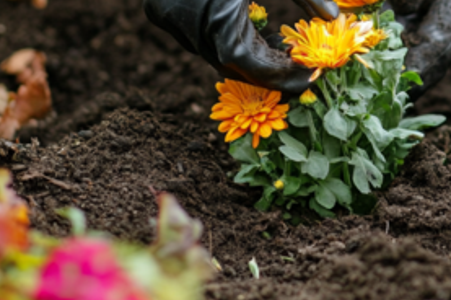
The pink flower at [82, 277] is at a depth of 63.6 centimeters.
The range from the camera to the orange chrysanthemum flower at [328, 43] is 83.9 centimeters.
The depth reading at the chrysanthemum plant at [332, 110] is 86.6 centimeters.
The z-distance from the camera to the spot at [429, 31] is 102.4 centimeters.
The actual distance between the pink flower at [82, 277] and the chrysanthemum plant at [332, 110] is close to 26.7 centimeters.
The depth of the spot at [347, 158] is 89.2 centimeters.
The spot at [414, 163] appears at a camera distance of 96.4 centimeters.
